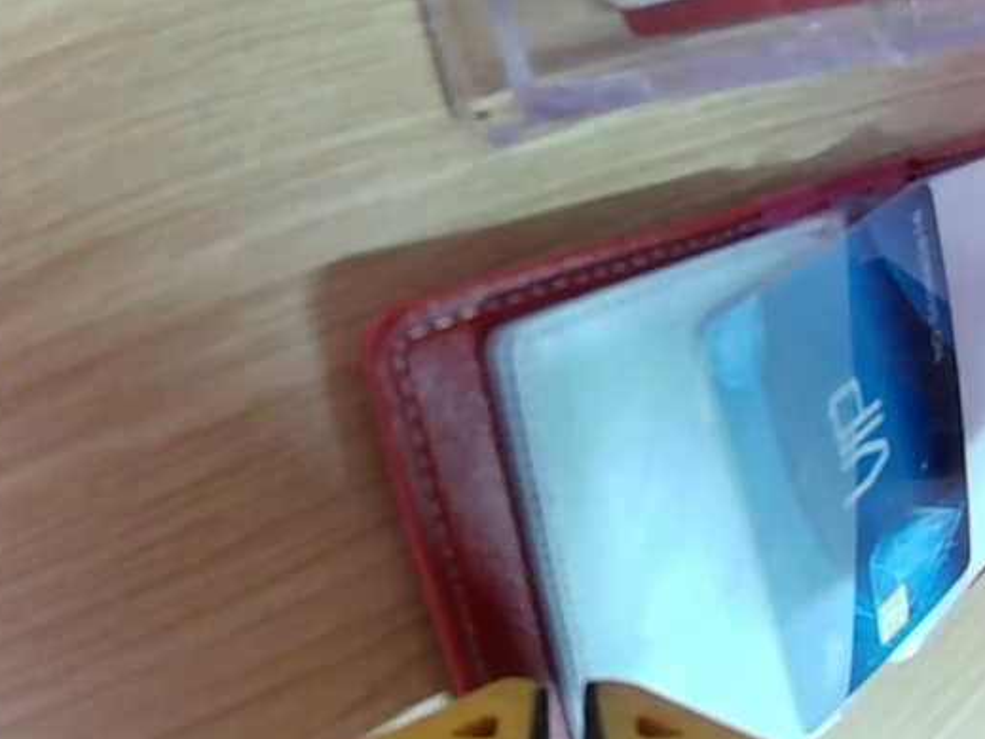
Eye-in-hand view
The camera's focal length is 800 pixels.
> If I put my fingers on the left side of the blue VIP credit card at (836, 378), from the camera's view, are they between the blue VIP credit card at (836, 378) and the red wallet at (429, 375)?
yes
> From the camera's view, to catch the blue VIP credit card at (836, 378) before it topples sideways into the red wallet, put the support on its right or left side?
left
